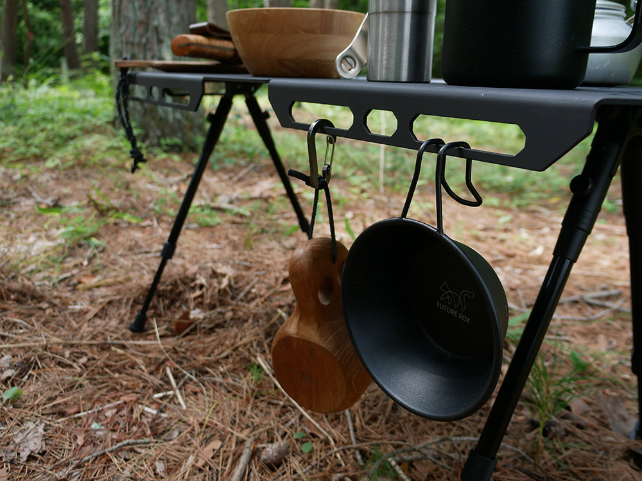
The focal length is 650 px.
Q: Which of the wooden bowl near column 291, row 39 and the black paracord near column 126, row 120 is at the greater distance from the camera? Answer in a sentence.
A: In terms of distance to the camera, between the wooden bowl near column 291, row 39 and the black paracord near column 126, row 120 the larger belongs to the black paracord.
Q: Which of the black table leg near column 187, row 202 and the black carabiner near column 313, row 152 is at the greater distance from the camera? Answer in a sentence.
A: In terms of distance to the camera, between the black table leg near column 187, row 202 and the black carabiner near column 313, row 152 the larger belongs to the black table leg.
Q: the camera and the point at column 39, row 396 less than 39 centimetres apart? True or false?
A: False
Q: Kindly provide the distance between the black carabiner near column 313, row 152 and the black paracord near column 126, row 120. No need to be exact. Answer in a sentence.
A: The actual distance between the black carabiner near column 313, row 152 and the black paracord near column 126, row 120 is close to 37 centimetres.
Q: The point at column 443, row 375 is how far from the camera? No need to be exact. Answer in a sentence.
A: The point at column 443, row 375 sits 53 centimetres from the camera.
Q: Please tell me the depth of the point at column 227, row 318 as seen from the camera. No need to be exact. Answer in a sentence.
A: From where the picture was taken, the point at column 227, row 318 is about 92 centimetres away.
